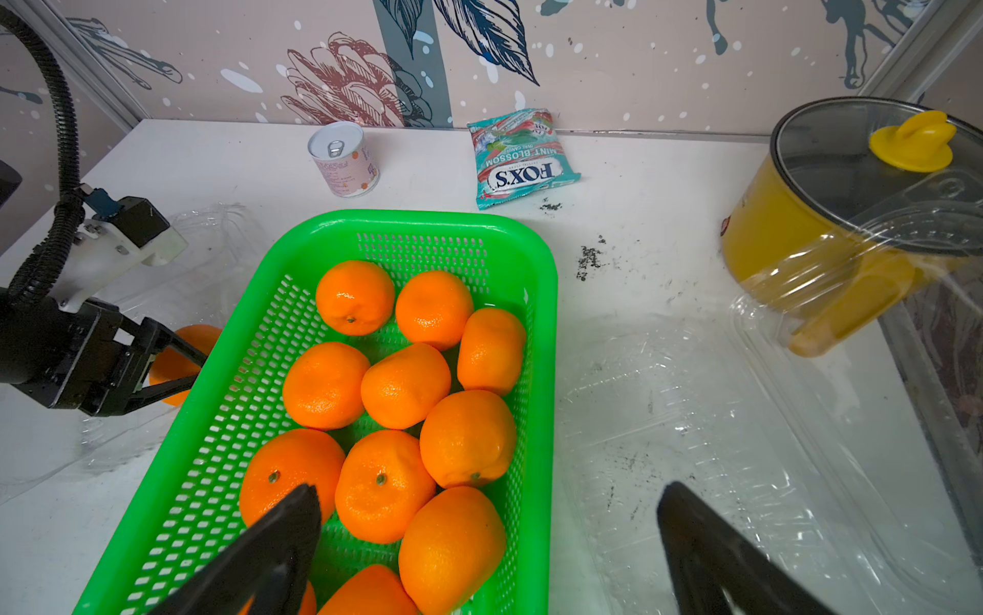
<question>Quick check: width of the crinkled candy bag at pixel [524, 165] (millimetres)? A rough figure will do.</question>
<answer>115</answer>
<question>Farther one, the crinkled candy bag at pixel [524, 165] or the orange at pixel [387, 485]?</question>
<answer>crinkled candy bag</answer>
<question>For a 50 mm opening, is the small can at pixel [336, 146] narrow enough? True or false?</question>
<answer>false</answer>
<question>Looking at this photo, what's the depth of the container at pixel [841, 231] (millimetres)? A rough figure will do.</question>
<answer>254</answer>
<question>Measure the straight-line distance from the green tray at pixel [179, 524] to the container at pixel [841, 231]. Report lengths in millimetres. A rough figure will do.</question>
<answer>512</answer>
